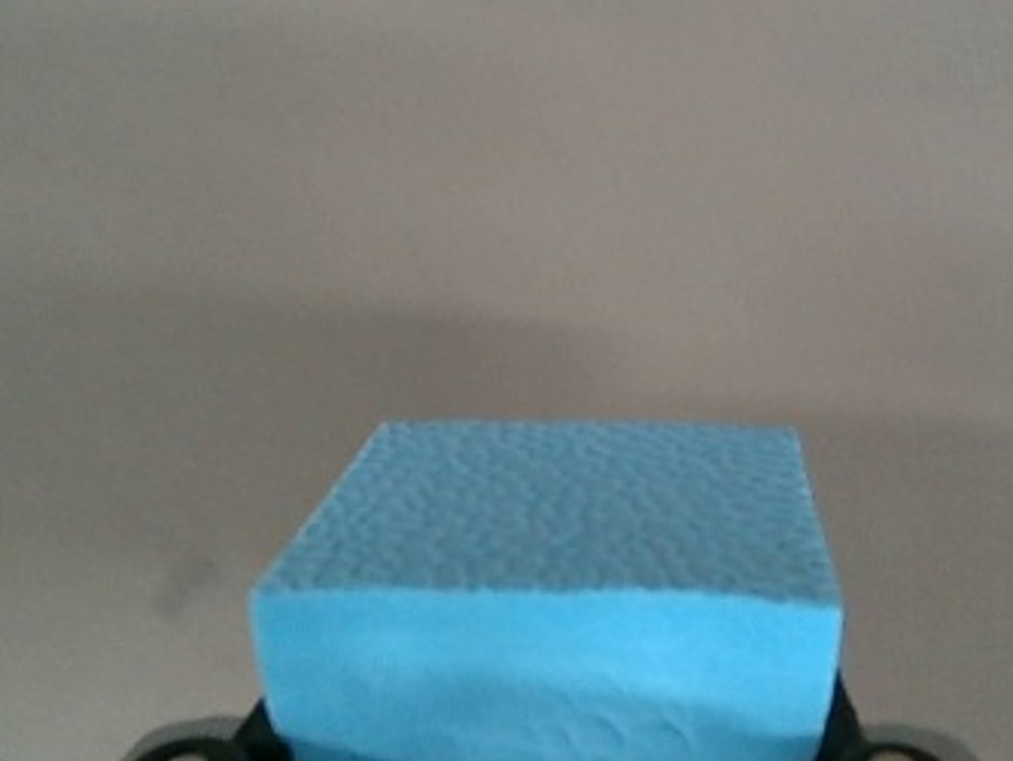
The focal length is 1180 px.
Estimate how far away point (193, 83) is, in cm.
24.3
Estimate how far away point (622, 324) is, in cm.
25.1
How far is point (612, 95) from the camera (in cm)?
23.9
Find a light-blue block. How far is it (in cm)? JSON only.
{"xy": [552, 637], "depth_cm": 11.8}
